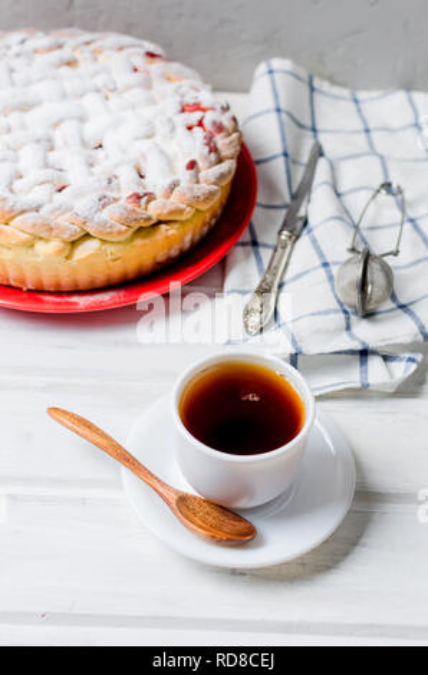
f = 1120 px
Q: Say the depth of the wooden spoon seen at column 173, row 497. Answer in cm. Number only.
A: 67.5
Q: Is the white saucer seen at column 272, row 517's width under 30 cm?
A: yep
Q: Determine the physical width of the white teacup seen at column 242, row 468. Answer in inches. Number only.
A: 3.6
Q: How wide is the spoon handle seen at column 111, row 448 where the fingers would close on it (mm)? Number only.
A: 10
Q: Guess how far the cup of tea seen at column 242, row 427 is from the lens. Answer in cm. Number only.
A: 67.3
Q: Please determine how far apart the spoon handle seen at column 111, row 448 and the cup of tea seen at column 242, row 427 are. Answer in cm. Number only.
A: 8.7
